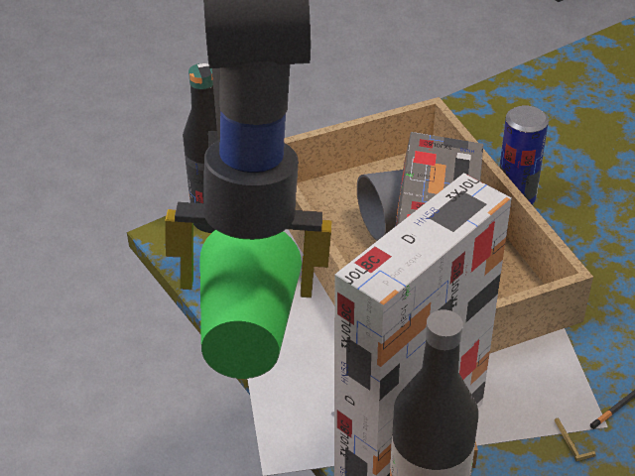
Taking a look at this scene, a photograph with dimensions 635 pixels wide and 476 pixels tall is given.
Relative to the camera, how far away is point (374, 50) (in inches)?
129.54

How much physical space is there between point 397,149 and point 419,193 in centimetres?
25.0

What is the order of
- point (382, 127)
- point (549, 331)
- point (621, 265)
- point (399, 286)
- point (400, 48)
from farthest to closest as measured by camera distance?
point (400, 48) > point (382, 127) > point (621, 265) > point (549, 331) > point (399, 286)

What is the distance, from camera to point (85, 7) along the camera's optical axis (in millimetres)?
3474

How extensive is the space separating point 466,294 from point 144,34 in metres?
2.455

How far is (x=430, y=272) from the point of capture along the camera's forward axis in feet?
3.283

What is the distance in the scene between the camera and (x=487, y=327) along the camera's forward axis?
3.832 ft

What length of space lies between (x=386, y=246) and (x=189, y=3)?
8.580 feet

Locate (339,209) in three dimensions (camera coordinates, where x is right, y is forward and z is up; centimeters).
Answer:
(2.9, 150.2, 3.7)

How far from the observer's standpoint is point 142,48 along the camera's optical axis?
3.308 meters

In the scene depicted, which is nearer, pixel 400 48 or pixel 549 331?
pixel 549 331

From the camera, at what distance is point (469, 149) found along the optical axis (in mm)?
1381

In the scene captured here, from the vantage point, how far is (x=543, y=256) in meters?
1.380

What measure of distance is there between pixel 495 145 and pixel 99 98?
1.758 m

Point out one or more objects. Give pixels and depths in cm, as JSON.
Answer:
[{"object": "box", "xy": [398, 306], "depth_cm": 98.5}, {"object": "hex key", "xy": [571, 443], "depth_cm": 121.8}]

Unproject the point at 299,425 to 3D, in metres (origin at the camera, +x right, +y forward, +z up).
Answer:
(-0.020, 1.245, -0.204)

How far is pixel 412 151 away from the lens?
4.503 ft

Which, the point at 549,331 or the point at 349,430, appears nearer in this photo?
the point at 349,430
